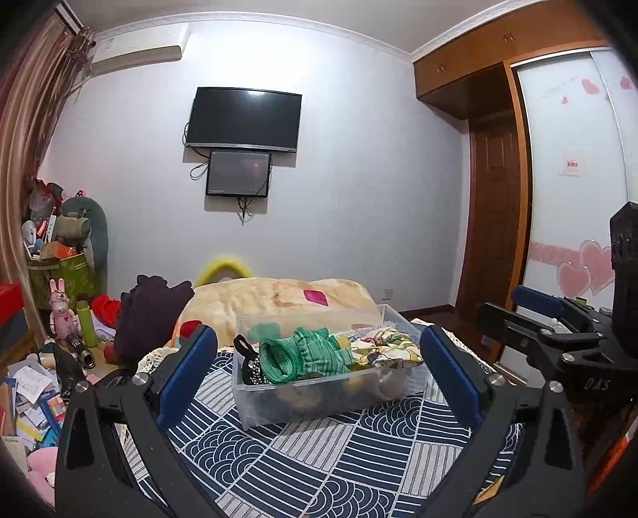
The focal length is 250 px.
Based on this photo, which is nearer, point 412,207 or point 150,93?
point 150,93

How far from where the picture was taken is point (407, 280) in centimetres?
208.4

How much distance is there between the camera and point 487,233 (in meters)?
1.89

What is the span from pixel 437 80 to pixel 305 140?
129.0cm

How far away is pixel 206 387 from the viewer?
0.29 m

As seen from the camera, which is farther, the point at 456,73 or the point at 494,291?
the point at 494,291

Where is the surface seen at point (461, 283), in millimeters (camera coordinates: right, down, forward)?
(1452, 271, 2200)

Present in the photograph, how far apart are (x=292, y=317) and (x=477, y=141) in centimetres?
255.9

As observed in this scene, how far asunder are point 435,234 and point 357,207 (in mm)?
871

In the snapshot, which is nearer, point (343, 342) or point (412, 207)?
point (343, 342)

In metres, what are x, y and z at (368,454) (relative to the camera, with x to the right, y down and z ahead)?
(0.052, 0.212, 0.197)

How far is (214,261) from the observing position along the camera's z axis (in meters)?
1.53

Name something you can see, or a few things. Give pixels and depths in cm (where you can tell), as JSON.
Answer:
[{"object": "beige blanket", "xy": [279, 299], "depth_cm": 82.8}, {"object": "dark purple garment", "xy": [152, 311], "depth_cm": 61.5}, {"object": "yellow-and-white floral cloth", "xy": [387, 349], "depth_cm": 26.0}, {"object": "blue-and-white patterned bedspread", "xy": [319, 458], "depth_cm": 19.4}, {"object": "clear plastic bin", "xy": [319, 403]}]

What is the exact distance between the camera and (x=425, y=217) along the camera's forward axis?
6.629ft

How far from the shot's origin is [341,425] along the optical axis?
24.1 centimetres

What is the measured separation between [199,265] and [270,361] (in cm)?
146.4

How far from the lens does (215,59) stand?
1214 mm

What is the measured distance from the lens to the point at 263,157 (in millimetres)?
1429
